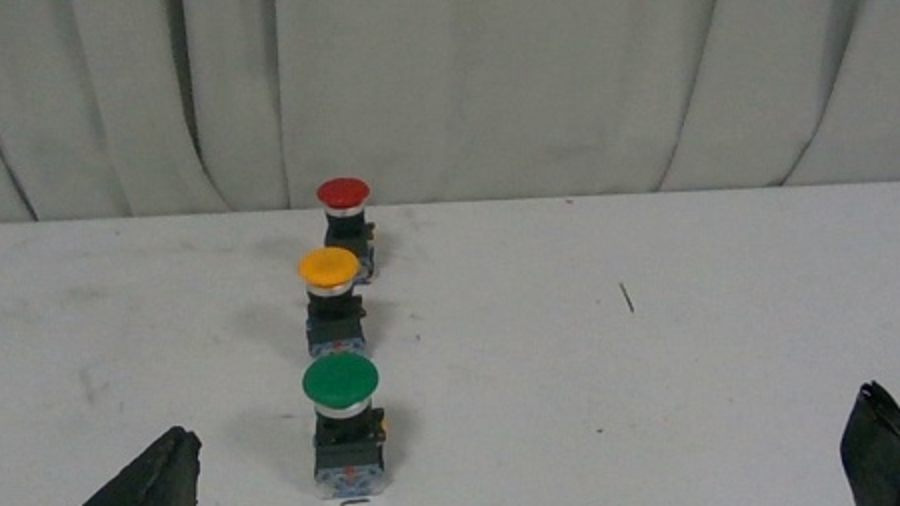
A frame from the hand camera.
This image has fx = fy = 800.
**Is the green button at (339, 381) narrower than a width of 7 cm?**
yes

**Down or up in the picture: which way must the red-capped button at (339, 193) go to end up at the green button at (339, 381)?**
down

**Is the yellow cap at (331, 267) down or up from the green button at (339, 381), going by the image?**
up

